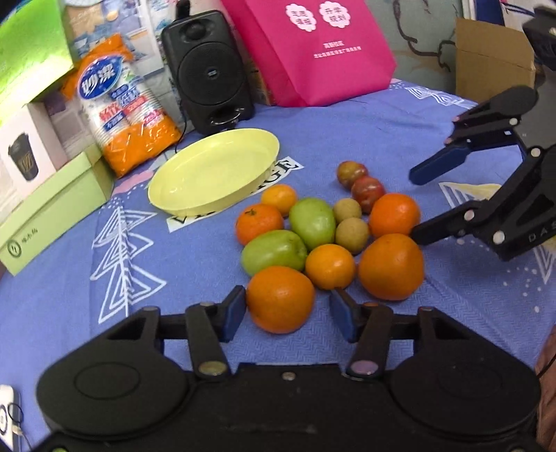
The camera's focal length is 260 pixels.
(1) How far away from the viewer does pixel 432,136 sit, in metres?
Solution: 0.306 metres
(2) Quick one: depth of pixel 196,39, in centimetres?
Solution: 33.3 centimetres
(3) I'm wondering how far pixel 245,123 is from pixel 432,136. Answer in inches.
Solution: 12.3 inches
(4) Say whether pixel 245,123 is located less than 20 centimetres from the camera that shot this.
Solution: no
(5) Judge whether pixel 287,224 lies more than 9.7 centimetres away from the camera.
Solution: yes
